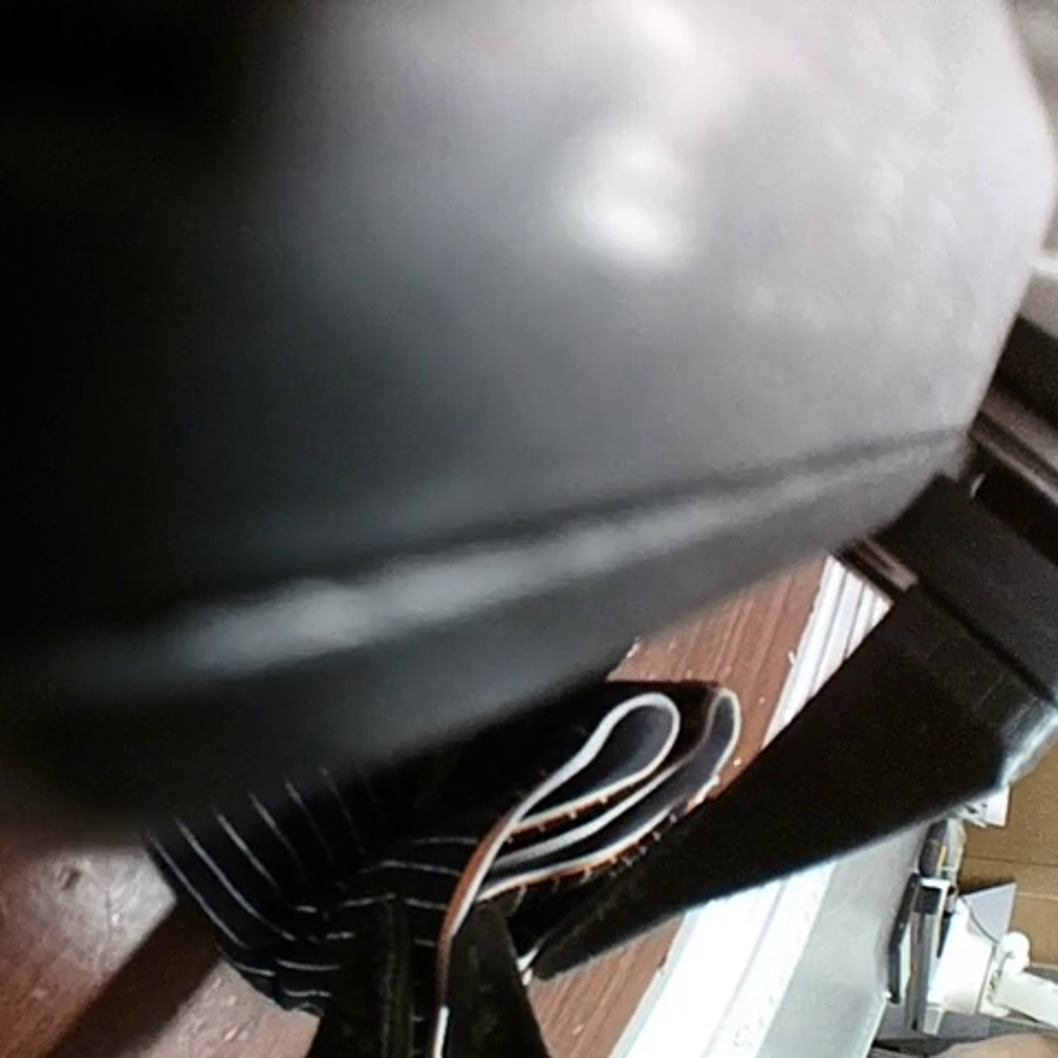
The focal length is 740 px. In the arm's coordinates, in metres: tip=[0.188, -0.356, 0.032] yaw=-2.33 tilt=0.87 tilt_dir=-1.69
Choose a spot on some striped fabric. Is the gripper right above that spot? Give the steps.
Striped fabric: pixel (510, 821)
Going straight down, the gripper lands at: (354, 892)
Offset right in the picture ≈ 0.009 m
Offset up in the picture ≈ 0.015 m
Picture right, in the arm's axes = (cos(yaw), sin(yaw)) = (cos(-2.33), sin(-2.33)) = (-0.688, -0.725)
Picture up, in the arm's axes = (-sin(yaw), cos(yaw)) = (0.725, -0.688)
Move = offset right * picture right + offset up * picture up = 0.009 * (-0.688, -0.725) + 0.015 * (0.725, -0.688) = (0.005, -0.017) m
Target = tip + move = (0.188, -0.356) + (0.005, -0.017) = (0.193, -0.373) m
Length of the move = sqrt(0.005^2 + (-0.017)^2) = 0.018 m
Lined up (within 0.02 m)? 0.018 < 0.02, so yes
